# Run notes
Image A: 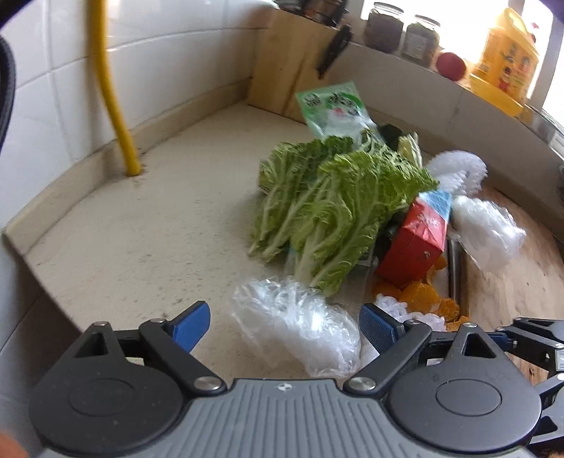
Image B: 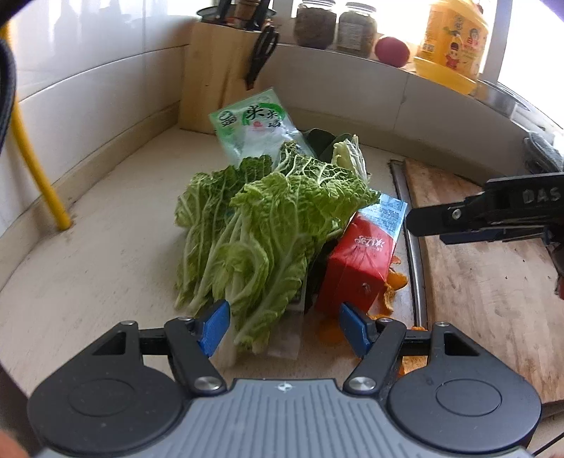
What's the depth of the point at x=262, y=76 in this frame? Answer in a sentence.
The distance from the camera to the point at x=262, y=76 is 461 mm.

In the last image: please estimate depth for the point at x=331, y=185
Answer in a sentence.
The distance between the lens and the point at x=331, y=185 is 182 mm.

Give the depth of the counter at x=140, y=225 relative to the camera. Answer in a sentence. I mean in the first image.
From the lens, the counter at x=140, y=225 is about 256 mm away.

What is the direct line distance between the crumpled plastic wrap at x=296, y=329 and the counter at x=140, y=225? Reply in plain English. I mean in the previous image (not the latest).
Straight-line distance, the crumpled plastic wrap at x=296, y=329 to the counter at x=140, y=225: 203 mm.

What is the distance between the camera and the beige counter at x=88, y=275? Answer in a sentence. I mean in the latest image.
Measured from the camera, the beige counter at x=88, y=275 is 220 mm away.

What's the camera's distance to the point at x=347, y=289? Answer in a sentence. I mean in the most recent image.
The distance between the camera and the point at x=347, y=289 comes out to 188 mm.

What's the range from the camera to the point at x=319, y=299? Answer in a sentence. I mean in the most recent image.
The point at x=319, y=299 is at a depth of 210 mm.

